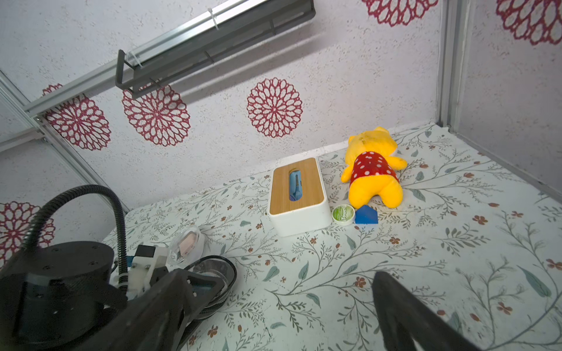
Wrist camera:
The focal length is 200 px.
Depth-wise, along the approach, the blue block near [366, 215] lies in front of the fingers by 0.252m.
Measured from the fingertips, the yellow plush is 0.366m away.
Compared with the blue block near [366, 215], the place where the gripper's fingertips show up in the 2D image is lower.
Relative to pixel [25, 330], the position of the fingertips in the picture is higher.
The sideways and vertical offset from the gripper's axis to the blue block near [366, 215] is 0.171m to the right and 0.157m down.
